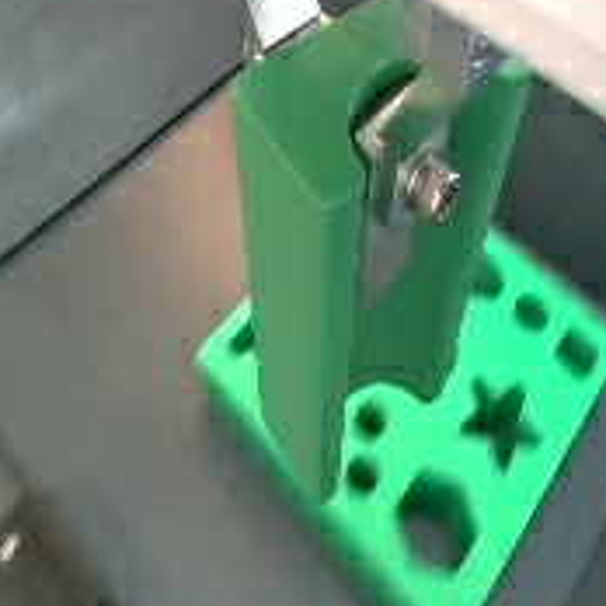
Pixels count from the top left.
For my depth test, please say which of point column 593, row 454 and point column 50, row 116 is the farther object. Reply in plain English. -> Point column 50, row 116 is the more distant one.
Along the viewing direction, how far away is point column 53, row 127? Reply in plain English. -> Looks like 52.1 cm.
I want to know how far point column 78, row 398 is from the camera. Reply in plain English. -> About 43.6 cm.
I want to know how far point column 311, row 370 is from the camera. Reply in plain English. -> Around 14.1 cm.
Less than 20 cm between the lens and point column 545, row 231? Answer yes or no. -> no
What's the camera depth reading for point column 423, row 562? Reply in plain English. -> Maybe 37.4 cm.
